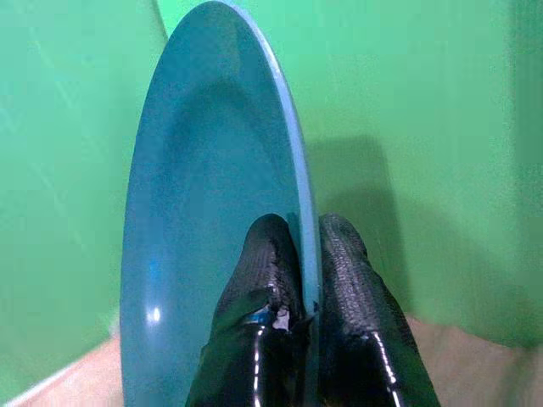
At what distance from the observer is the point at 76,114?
413 mm

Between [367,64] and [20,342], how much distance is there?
46.1 centimetres

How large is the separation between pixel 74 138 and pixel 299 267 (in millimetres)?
426

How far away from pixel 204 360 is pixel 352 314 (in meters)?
0.028

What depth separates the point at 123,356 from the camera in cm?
22.5

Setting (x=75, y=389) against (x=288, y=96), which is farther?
(x=75, y=389)

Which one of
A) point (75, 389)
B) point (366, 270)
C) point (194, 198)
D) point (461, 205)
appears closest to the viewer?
point (366, 270)

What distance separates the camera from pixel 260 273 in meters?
0.067

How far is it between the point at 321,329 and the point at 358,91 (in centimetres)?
23.3

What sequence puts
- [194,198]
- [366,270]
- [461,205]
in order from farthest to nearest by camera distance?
[461,205] → [194,198] → [366,270]

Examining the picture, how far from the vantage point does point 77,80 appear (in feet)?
1.357

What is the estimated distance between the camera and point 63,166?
0.406 metres

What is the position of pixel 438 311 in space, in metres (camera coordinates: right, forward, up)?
(0.145, 0.300, -0.097)

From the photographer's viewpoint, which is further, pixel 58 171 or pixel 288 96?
pixel 58 171

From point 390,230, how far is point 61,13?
43.7cm

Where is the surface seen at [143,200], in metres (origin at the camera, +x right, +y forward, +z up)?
(-0.084, 0.227, 0.000)

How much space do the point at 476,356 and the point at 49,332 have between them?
0.444m

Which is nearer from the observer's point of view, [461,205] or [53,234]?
[461,205]

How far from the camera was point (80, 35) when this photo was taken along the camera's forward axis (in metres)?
0.413

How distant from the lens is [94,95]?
423mm

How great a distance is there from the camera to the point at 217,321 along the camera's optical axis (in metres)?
0.067

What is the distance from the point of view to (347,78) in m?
0.266

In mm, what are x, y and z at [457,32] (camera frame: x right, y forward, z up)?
(107, 198, 97)
